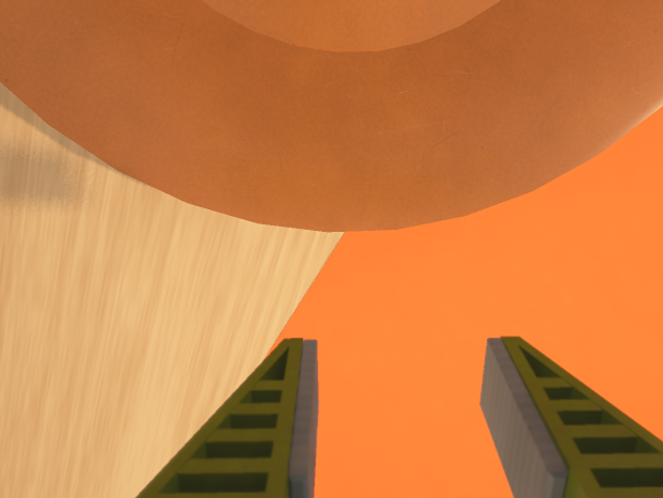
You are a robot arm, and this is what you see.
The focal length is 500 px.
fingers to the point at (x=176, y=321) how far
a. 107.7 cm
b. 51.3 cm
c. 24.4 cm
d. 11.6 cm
d.
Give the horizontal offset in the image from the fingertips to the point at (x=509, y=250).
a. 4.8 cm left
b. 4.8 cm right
b.
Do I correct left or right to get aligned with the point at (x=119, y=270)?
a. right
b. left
b.
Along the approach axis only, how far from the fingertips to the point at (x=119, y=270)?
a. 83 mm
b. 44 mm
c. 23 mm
a.
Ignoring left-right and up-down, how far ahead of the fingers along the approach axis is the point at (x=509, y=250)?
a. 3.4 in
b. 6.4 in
a.
